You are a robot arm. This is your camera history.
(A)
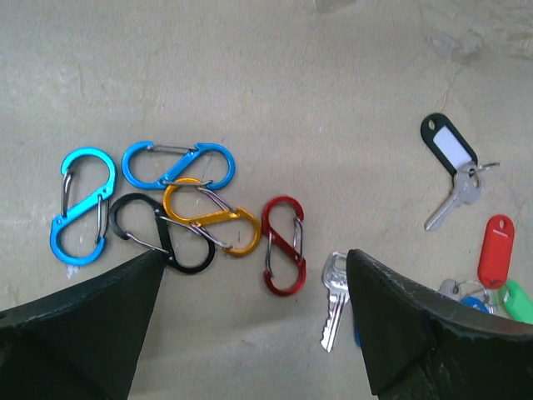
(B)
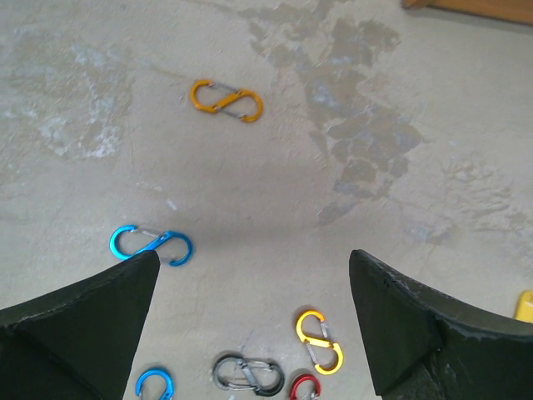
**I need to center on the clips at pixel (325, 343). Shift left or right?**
right

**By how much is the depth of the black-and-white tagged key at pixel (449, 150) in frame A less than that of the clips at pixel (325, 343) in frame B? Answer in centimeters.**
3.7 cm

